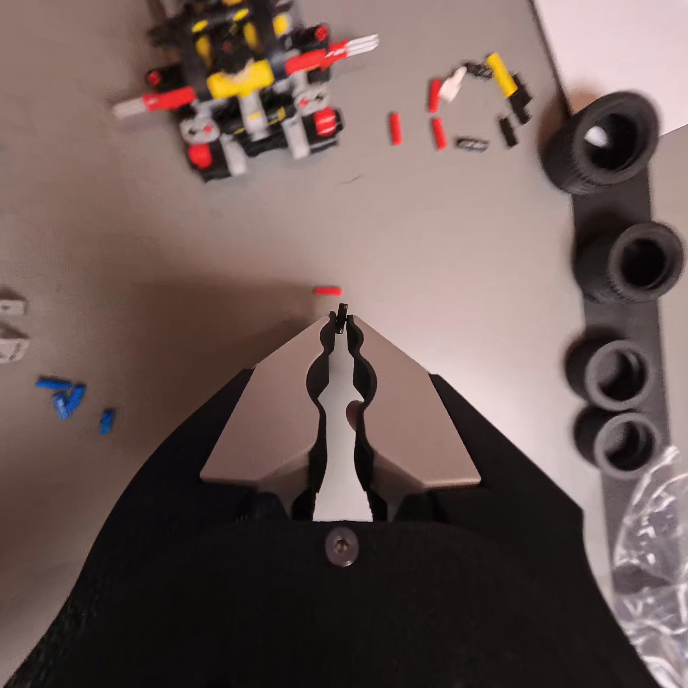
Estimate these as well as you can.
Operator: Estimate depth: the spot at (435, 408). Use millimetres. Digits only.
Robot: 82
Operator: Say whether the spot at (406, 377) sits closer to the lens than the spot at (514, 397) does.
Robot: Yes
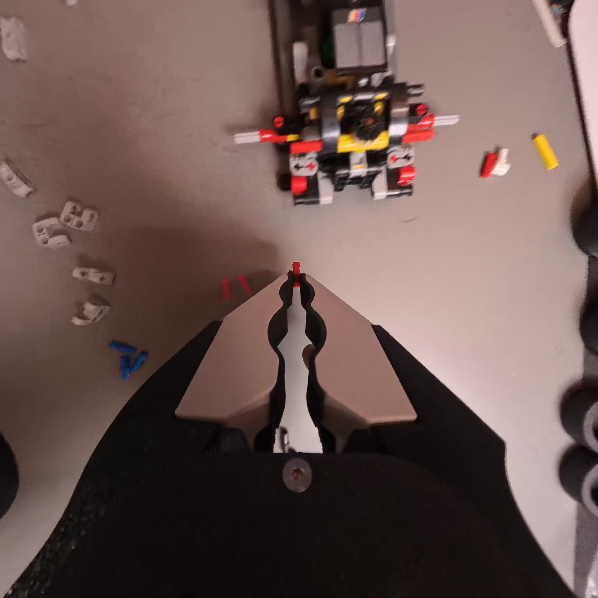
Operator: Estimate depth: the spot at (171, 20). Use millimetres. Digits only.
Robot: 163
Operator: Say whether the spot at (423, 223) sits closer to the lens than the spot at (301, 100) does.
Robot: No
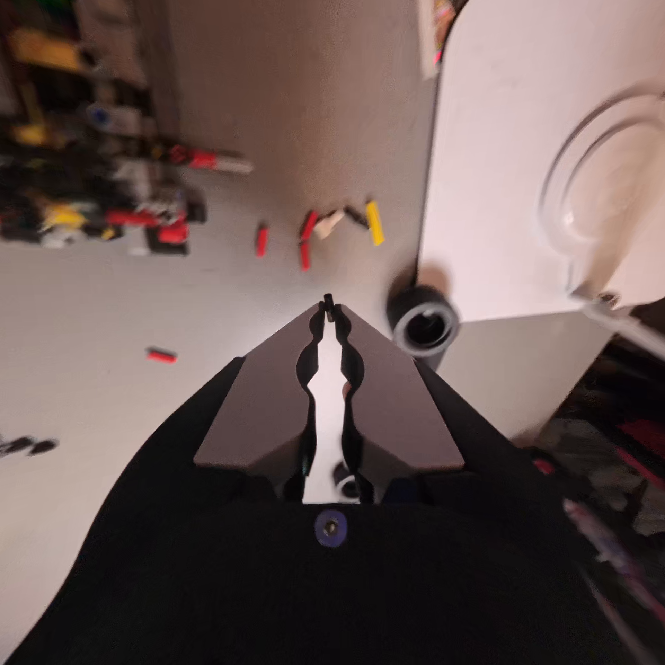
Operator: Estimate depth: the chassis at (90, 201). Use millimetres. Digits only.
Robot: 91
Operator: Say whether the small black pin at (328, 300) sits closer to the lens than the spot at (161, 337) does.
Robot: Yes
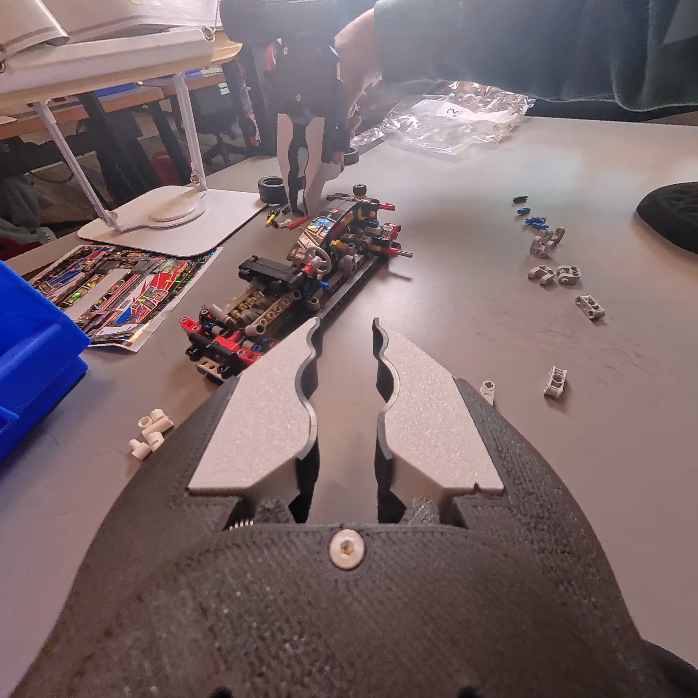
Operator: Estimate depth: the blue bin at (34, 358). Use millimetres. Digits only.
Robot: 183
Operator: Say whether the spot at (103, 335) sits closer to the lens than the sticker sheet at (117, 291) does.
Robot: Yes
